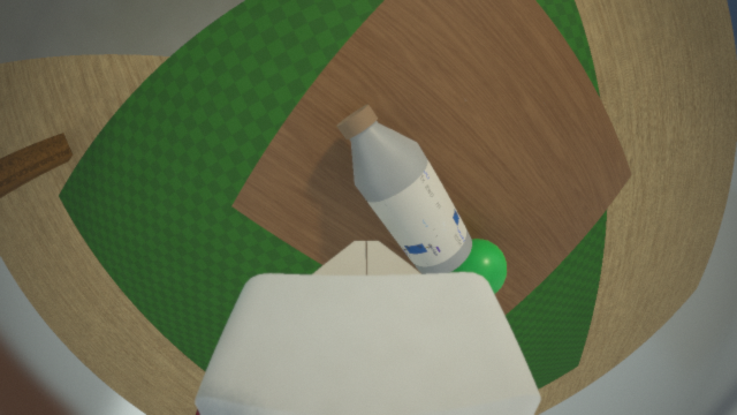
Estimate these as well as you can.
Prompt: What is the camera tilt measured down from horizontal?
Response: 65°

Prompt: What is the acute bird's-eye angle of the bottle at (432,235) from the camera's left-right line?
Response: 56°

